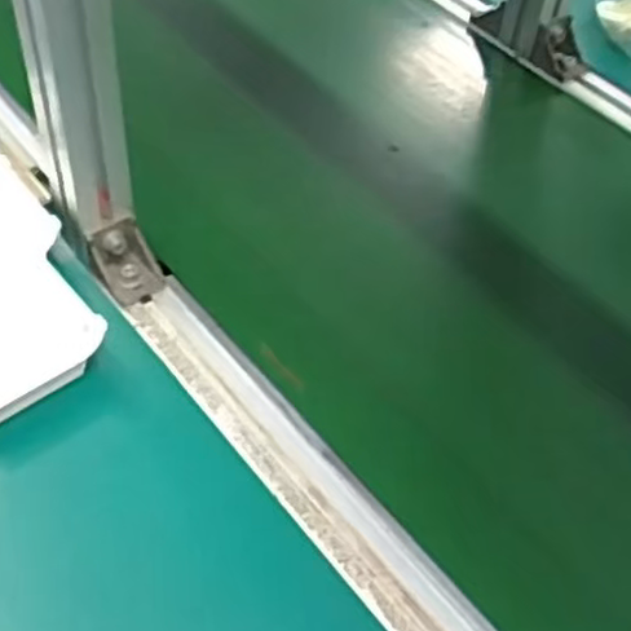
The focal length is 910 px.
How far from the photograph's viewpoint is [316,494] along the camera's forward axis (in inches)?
20.84

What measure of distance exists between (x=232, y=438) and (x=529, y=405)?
183mm

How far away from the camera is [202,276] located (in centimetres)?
65.3

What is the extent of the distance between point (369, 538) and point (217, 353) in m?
0.159

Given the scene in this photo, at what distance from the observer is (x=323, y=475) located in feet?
1.773

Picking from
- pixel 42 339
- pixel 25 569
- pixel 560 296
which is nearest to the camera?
pixel 25 569

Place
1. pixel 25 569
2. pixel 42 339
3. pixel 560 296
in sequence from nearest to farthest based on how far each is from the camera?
pixel 25 569 < pixel 42 339 < pixel 560 296

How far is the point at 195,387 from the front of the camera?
1.880ft

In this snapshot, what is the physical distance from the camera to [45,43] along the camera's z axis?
0.496m

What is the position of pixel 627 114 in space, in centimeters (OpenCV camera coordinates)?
(28.2, -18.2, 82.3)

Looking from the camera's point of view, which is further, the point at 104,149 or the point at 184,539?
the point at 104,149

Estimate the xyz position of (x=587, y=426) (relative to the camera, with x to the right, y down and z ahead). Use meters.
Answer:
(0.163, 0.066, 0.548)

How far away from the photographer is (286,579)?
0.491 m

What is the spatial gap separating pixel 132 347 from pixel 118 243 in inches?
3.10

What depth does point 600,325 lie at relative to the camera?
639mm

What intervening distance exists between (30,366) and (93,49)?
189mm

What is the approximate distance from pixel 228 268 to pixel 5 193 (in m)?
0.163

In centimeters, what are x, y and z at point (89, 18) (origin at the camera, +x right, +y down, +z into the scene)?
(-12.5, -16.5, 49.6)

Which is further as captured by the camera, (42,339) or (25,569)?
(42,339)

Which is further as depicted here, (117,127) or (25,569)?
(117,127)

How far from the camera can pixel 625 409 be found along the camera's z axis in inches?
22.49

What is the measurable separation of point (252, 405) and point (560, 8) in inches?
19.59

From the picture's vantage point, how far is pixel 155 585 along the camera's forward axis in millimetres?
485
